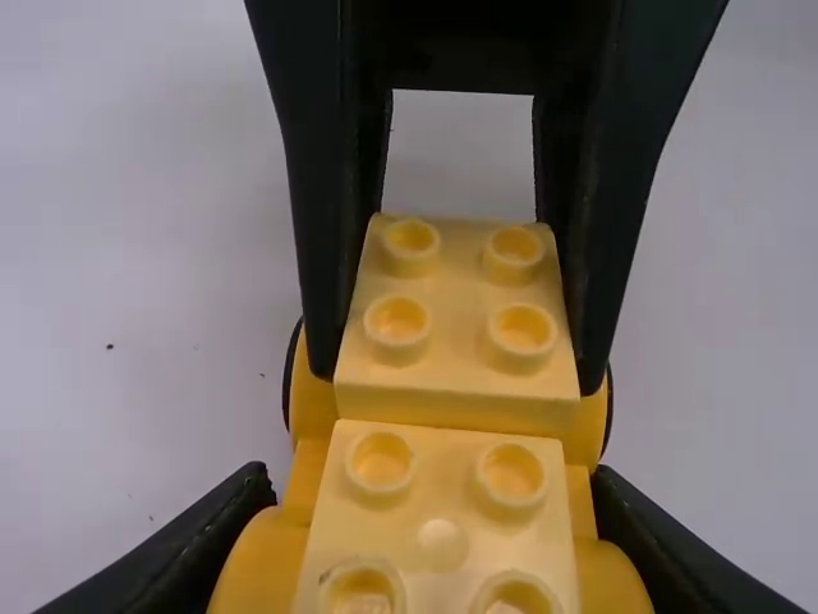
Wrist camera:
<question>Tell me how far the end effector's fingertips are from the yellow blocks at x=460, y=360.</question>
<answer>About 3.7 cm from the yellow blocks at x=460, y=360.</answer>
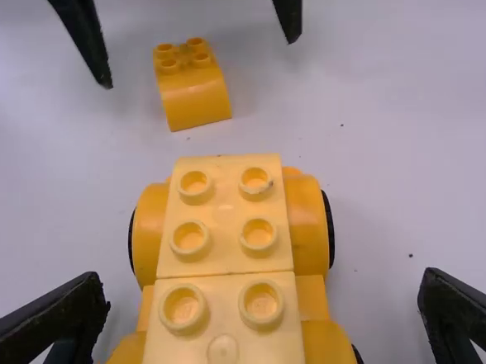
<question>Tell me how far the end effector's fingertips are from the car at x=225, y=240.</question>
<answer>About 2.3 cm from the car at x=225, y=240.</answer>
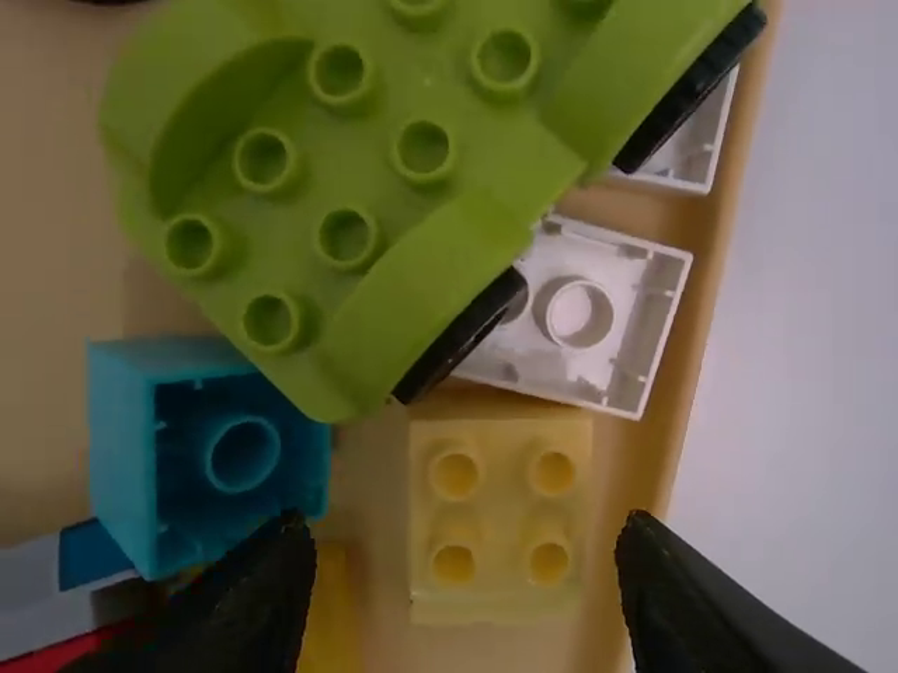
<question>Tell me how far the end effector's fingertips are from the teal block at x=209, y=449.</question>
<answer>About 4.5 cm from the teal block at x=209, y=449.</answer>
